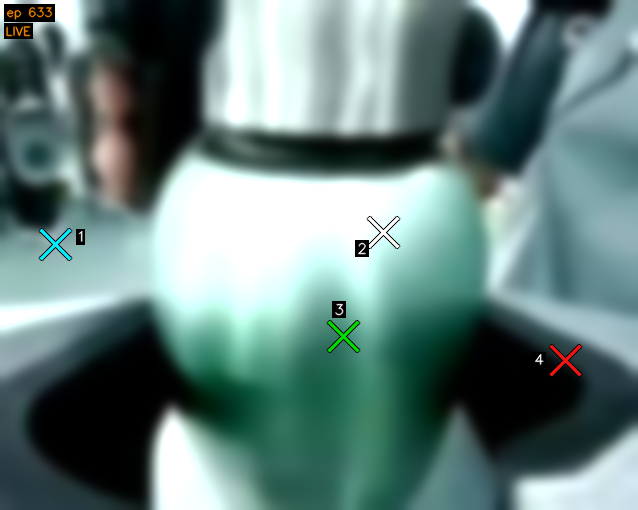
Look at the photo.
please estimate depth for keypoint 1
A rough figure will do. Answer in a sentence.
In camera coordinates, keypoint 1 has a depth of 2007 millimetres.
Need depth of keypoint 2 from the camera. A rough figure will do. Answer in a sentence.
The camera sees keypoint 2 at a depth of 101 millimetres.
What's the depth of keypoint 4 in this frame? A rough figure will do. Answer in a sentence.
The range from the camera to keypoint 4 is 96 millimetres.
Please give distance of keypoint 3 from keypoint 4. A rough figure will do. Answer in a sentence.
The distance from keypoint 3 to keypoint 4 is 66 millimetres.
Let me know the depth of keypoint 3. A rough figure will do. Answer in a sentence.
The z-distance from the camera to keypoint 3 is 89 millimetres.
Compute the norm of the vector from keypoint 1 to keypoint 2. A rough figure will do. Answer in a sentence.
The Euclidean distance from keypoint 1 to keypoint 2 measures 2533 millimetres.
